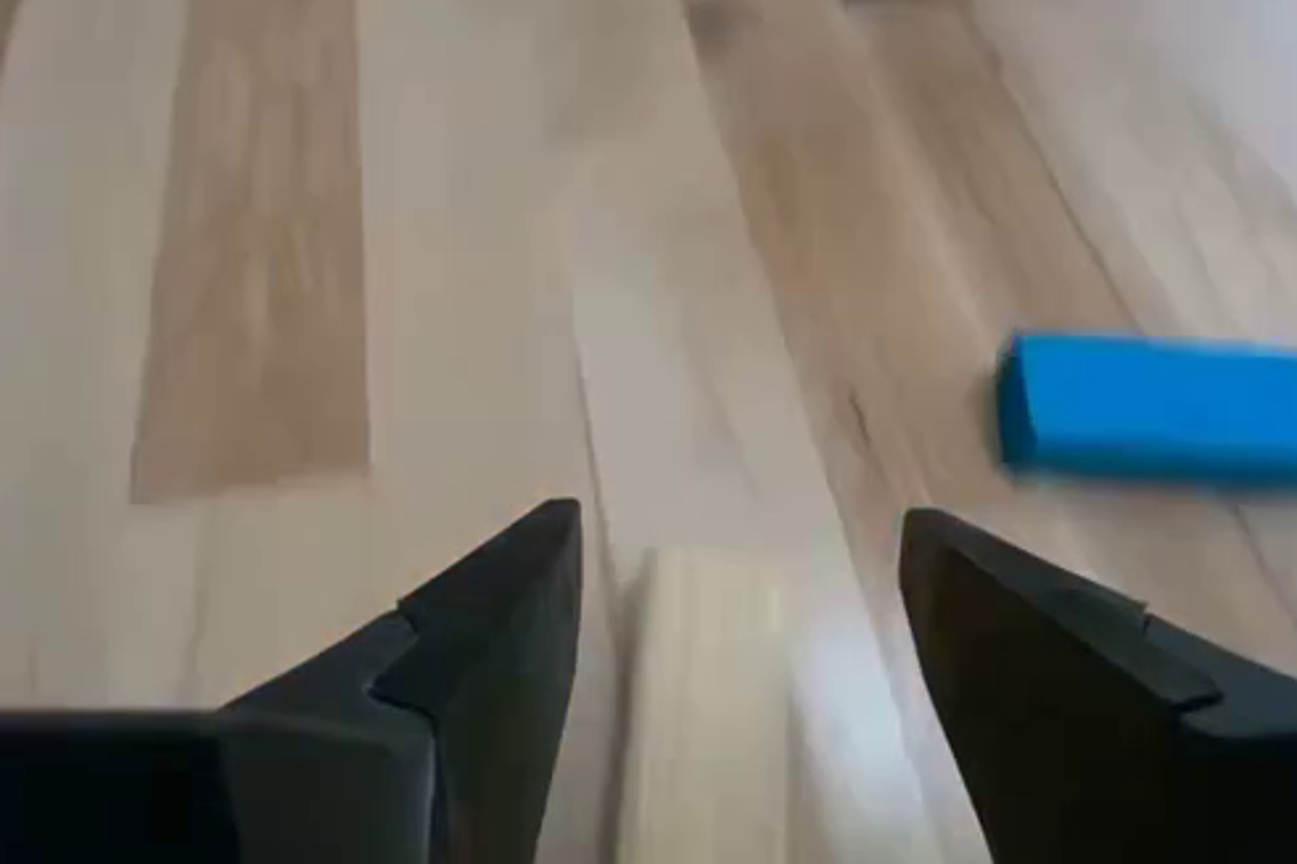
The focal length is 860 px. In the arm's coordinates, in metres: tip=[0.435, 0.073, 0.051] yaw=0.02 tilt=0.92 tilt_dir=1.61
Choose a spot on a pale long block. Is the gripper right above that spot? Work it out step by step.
Pale long block: at (709, 709)
Going straight down, the gripper lands at: (732, 650)
Gap right in the picture ≈ -0.004 m
Gap up in the picture ≈ -0.010 m
Picture right, in the arm's axes = (cos(yaw), sin(yaw)) = (cos(0.02), sin(0.02)) = (1.000, 0.020)
Picture up, in the arm's axes = (-sin(yaw), cos(yaw)) = (-0.020, 1.000)
Move = gap right × picture right + gap up × picture up = -0.004 × (1.000, 0.020) + (-0.010) × (-0.020, 1.000) = (-0.004, -0.010) m
Goal = tip + move = (0.435, 0.073) + (-0.004, -0.010) = (0.431, 0.063) m
Length of the move = √((-0.004)² + (-0.010)²) = 0.011 m
Lined up (within 0.02 m)? 0.011 < 0.02, so yes
